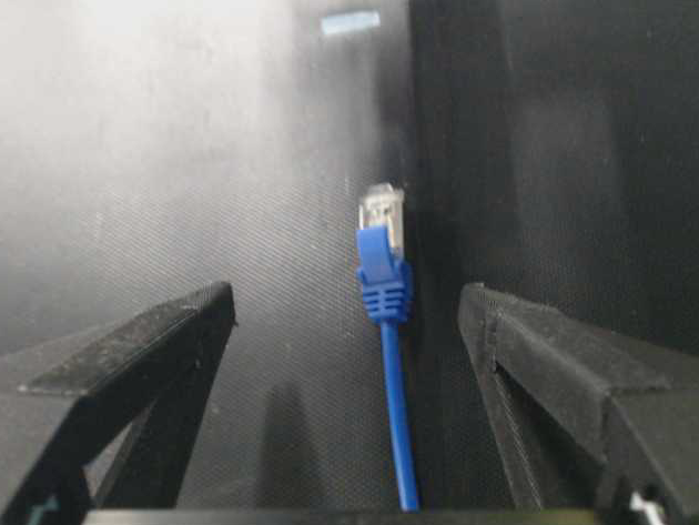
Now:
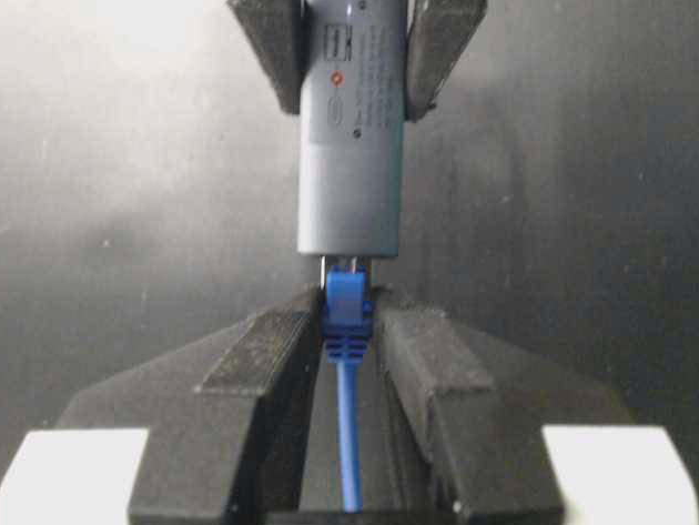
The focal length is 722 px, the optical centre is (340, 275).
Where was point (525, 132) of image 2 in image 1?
out of view
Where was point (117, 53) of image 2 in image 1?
out of view
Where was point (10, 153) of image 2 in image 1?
out of view
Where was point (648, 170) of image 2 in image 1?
out of view
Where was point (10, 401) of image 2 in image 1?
out of view
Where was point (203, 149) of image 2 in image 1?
out of view
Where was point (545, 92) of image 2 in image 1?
out of view
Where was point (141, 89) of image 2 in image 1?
out of view
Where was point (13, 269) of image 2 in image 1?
out of view
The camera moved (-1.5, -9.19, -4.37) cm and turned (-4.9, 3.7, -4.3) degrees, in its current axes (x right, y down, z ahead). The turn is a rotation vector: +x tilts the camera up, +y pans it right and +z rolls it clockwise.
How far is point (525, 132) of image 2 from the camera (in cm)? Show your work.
Same point in image 1: out of view, so can't triangulate
Estimated depth ~ 25.4 cm
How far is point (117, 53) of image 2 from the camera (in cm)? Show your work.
Same point in image 1: out of view, so can't triangulate
Estimated depth ~ 27.8 cm
